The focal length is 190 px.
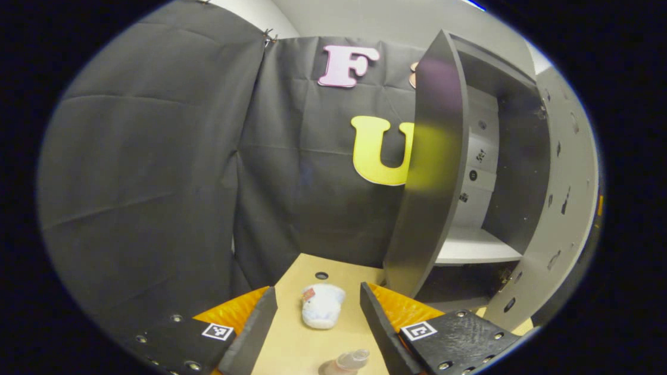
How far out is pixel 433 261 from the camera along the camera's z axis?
32.3 cm

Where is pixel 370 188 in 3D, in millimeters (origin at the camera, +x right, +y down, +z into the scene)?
(152, 4, 775)

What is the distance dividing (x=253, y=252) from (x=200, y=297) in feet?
1.357

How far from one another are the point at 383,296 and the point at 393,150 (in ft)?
2.383

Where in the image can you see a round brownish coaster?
(331, 372)

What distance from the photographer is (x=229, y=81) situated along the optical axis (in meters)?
0.609

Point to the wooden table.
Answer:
(295,344)

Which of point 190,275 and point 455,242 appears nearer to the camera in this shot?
point 455,242

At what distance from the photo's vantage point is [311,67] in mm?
755

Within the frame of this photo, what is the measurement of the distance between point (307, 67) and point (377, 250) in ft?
3.477

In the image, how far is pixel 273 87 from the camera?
760 mm

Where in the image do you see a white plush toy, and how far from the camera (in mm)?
(322, 305), 423 mm

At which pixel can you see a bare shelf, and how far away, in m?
[474, 246], 0.390 m

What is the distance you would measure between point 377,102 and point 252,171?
670mm

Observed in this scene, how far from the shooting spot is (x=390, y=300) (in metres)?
0.107

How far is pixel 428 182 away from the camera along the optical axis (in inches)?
16.76

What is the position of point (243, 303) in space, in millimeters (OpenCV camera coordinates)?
(-62, 93, 100)

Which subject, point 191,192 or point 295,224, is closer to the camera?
point 191,192

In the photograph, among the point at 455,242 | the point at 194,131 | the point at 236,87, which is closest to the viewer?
the point at 455,242

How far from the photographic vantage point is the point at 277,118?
2.544ft

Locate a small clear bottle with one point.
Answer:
(354,358)

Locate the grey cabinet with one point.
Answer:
[435,155]

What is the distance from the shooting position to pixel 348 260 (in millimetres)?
858
